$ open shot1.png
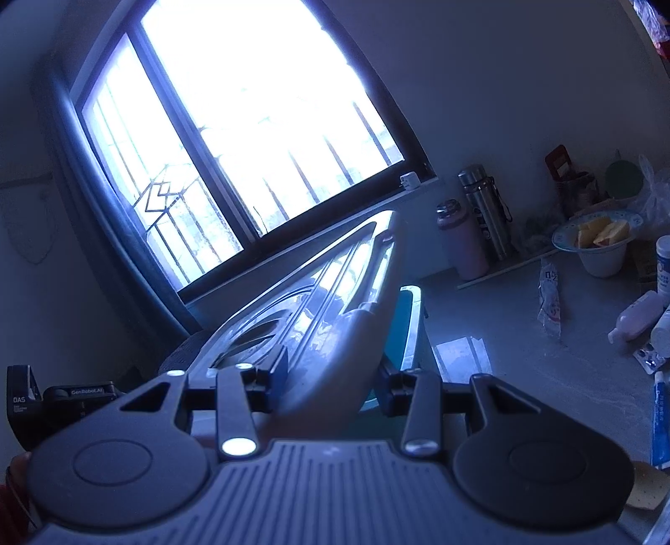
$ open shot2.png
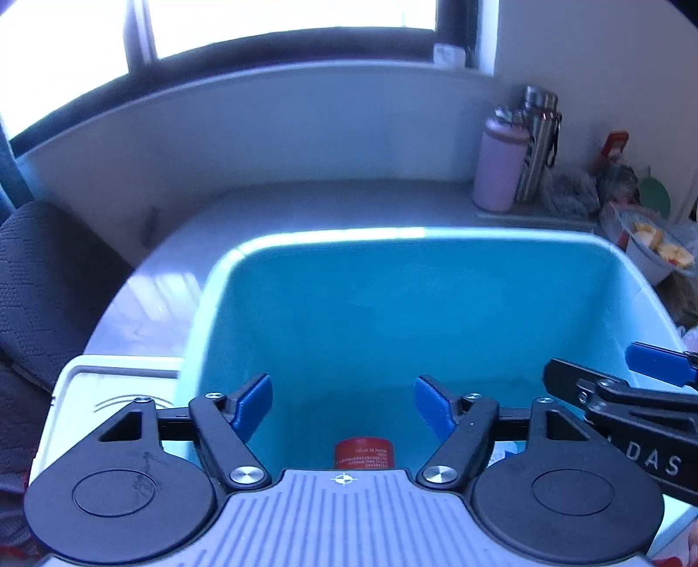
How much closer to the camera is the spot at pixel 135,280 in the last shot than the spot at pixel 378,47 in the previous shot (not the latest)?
16.5 cm.
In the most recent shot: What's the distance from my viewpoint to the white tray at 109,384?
30.7 cm.
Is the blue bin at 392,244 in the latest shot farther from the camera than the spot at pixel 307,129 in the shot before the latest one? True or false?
False.
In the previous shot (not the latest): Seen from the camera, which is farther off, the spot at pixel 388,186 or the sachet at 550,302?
The spot at pixel 388,186.
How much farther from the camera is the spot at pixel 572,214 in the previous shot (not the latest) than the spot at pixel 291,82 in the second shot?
8.2 cm.
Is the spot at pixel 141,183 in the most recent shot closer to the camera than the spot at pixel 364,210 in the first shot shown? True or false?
True.
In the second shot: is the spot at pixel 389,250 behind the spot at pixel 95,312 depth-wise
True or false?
False.
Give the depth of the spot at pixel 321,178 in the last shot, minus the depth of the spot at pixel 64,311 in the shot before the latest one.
-63.9 cm.
